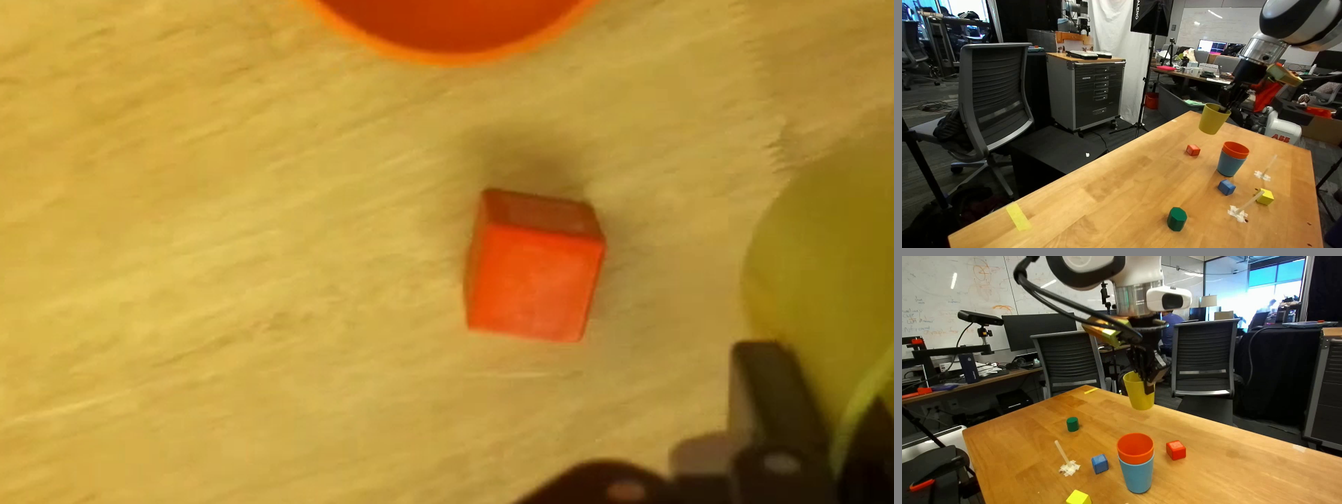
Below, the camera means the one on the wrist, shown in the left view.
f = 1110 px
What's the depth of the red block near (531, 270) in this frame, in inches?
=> Somewhere near 13.1 in.
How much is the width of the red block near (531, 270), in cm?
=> Maybe 4.0 cm.
